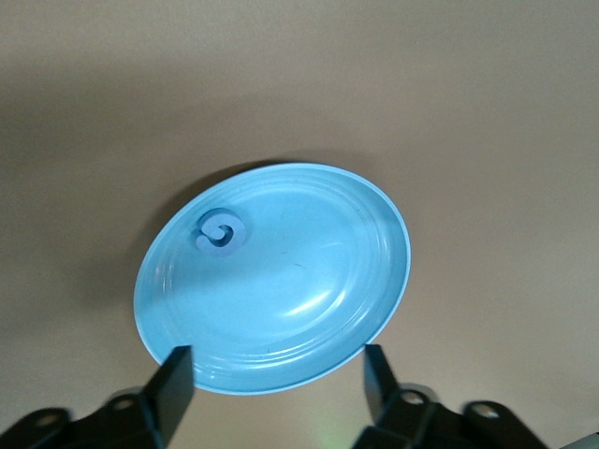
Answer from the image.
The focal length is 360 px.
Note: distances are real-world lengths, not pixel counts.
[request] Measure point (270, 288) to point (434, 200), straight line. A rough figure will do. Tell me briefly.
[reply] Point (270, 288) and point (434, 200) sit about 6 inches from each other.
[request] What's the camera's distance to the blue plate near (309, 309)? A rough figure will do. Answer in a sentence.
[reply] The photo places the blue plate near (309, 309) at a depth of 12 inches.
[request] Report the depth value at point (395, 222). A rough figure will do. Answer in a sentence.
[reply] Relative to the camera, point (395, 222) sits at a depth of 10 inches.
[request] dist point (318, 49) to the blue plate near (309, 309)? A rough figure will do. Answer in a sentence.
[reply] The blue plate near (309, 309) lies at a distance from point (318, 49) of about 8 inches.
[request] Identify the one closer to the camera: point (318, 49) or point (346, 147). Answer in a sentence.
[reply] Between point (318, 49) and point (346, 147), the lens is nearest to point (318, 49).
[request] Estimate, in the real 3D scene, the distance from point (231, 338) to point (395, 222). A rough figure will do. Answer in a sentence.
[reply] The actual distance between point (231, 338) and point (395, 222) is close to 6 inches.
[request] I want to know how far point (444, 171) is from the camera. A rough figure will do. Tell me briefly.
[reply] The camera sees point (444, 171) at a depth of 11 inches.
